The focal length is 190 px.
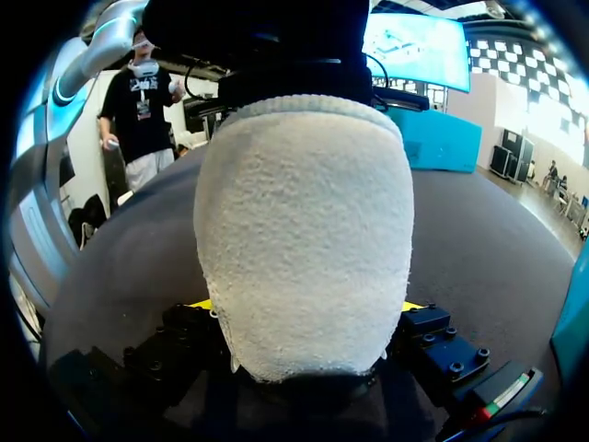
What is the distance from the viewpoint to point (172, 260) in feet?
0.543

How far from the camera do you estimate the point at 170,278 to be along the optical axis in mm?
146

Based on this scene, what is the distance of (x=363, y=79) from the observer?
62 mm

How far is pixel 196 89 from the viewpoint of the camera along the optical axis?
3584 mm

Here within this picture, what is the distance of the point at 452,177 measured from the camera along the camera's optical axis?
34.1 cm

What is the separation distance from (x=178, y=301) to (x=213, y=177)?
0.134 metres

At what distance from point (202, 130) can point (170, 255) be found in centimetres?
498.7

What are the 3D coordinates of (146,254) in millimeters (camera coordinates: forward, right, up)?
(171, -192, -34)

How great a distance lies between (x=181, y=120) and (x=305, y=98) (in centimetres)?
522.8

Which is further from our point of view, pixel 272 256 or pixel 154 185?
pixel 154 185

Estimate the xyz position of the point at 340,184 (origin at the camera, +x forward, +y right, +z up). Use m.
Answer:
(0.047, 0.008, 0.010)

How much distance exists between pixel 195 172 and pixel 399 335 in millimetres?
497

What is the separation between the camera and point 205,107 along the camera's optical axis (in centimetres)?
8.7

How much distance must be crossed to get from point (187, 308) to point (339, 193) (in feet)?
0.261

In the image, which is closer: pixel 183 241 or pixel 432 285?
pixel 432 285

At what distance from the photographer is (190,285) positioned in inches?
5.53

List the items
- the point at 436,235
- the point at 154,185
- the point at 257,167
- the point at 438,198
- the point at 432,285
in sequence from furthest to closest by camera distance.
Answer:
the point at 154,185
the point at 438,198
the point at 436,235
the point at 432,285
the point at 257,167

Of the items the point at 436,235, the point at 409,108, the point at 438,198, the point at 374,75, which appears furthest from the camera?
the point at 374,75

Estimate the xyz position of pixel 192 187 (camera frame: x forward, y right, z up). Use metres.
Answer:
(0.325, -0.223, 0.076)

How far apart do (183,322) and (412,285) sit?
0.509 feet

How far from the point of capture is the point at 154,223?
0.742 feet

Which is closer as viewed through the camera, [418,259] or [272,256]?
[272,256]

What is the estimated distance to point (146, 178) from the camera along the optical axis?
0.739m
